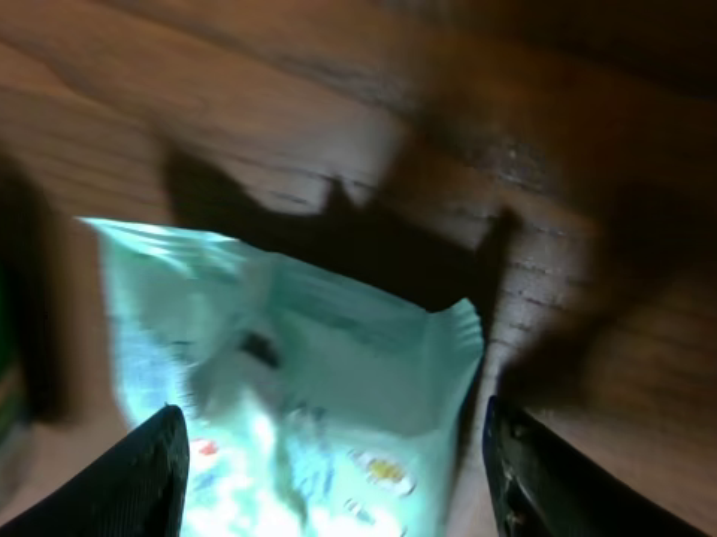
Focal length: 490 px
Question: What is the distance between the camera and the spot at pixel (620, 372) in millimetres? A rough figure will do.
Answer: It's 86 millimeters away.

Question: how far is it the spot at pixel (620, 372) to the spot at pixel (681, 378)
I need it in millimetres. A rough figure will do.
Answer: approx 9 millimeters

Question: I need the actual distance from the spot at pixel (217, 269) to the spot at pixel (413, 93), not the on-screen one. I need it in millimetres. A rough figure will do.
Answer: Roughly 46 millimeters.

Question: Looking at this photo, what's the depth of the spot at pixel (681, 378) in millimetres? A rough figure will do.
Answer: The depth is 83 millimeters.

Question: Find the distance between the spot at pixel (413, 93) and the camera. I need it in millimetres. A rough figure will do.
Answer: 78 millimeters or so.

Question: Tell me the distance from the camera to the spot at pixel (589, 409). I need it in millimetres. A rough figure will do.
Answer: 91 millimeters.

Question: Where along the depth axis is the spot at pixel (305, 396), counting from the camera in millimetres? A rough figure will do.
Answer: 86 millimeters from the camera.

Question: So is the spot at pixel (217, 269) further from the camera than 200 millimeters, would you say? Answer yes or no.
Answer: No

